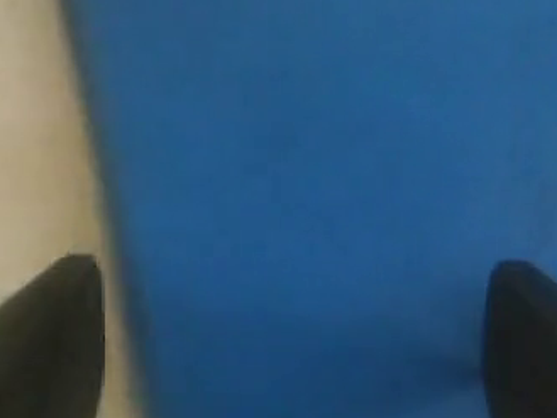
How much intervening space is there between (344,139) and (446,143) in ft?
0.072

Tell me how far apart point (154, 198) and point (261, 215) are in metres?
0.020

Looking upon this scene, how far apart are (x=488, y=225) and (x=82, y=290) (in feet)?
0.277

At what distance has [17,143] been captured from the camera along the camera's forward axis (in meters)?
0.145

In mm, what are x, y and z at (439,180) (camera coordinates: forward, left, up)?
(165, -32, 6)

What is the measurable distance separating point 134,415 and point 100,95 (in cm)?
5.6

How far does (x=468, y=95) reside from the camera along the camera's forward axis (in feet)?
0.551

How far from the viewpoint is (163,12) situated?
0.151 metres

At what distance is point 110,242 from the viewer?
149 mm

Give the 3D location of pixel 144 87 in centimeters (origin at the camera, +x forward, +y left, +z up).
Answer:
(14.9, 2.4, 2.2)

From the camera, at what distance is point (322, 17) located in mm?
160

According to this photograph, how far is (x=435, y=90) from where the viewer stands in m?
0.166

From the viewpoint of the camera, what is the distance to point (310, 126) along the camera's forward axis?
158mm

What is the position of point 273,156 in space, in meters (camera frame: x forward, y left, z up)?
(0.155, 0.001, 0.010)

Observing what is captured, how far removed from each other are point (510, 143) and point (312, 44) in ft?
0.153

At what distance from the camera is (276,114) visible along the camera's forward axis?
0.512 feet

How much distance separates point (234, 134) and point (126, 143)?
0.064ft

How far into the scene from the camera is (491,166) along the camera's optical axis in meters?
0.168
